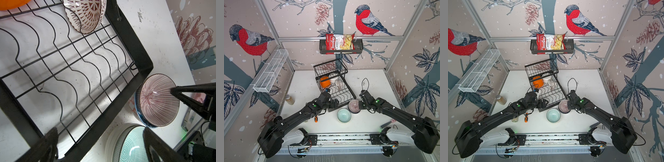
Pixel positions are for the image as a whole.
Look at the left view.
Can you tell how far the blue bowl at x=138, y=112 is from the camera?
21.8 cm
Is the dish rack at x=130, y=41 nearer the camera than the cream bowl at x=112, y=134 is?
Nope
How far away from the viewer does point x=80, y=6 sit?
21.5 cm
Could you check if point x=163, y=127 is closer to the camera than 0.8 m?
Yep
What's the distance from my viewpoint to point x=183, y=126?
38.7 cm
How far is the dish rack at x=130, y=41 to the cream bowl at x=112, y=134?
22.1 cm
